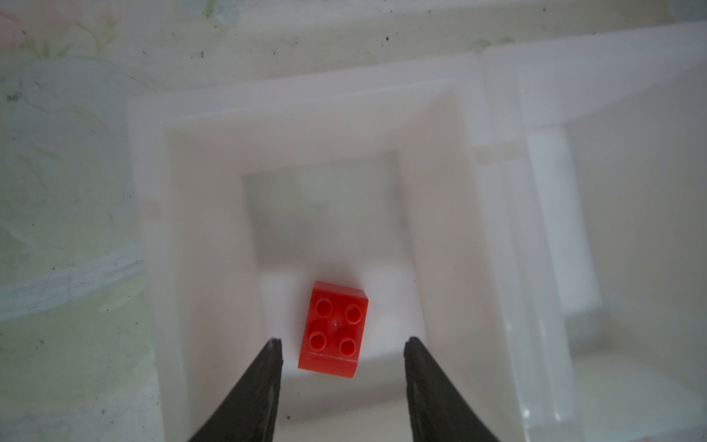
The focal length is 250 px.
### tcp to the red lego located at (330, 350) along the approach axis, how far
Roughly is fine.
About 3 centimetres.

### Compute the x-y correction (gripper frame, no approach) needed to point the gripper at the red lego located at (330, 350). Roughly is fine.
Left by 1 centimetre; down by 3 centimetres.

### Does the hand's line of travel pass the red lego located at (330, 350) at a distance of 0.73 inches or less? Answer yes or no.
No.

